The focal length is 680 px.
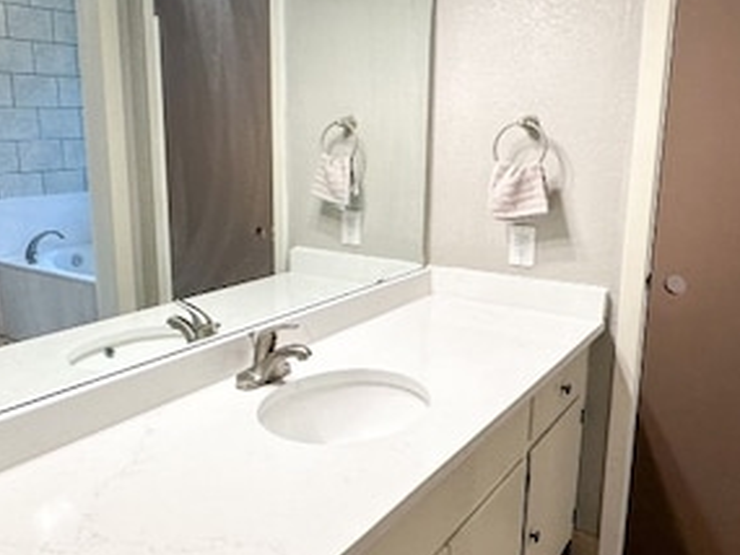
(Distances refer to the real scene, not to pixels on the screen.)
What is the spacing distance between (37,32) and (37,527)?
0.74 metres

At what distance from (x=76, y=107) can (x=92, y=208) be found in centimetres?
17

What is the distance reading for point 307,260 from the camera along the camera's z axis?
181cm

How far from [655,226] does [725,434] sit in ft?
1.85

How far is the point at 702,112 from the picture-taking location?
5.51 feet

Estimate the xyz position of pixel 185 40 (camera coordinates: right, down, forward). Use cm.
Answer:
(-38, -49, 138)

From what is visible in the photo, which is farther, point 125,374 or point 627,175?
point 627,175

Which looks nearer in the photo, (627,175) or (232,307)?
(232,307)

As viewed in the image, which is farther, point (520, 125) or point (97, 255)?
point (520, 125)

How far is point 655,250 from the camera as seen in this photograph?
180 centimetres

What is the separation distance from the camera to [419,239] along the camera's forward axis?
211 centimetres

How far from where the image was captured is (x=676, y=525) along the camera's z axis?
6.27ft

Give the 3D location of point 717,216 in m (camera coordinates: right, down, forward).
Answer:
(0.85, -0.15, 1.70)

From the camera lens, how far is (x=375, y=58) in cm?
191

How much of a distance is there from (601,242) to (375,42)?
83cm

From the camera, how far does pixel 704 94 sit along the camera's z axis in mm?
1668

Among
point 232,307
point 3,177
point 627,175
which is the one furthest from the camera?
point 627,175

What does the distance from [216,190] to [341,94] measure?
1.71 ft

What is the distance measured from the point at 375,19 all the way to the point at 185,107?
2.37 ft

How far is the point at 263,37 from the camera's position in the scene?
1.60m

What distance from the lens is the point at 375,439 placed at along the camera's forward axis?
1.13 m

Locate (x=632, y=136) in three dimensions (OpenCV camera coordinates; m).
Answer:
(0.67, -0.37, 1.76)

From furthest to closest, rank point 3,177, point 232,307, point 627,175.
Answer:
point 627,175 → point 232,307 → point 3,177
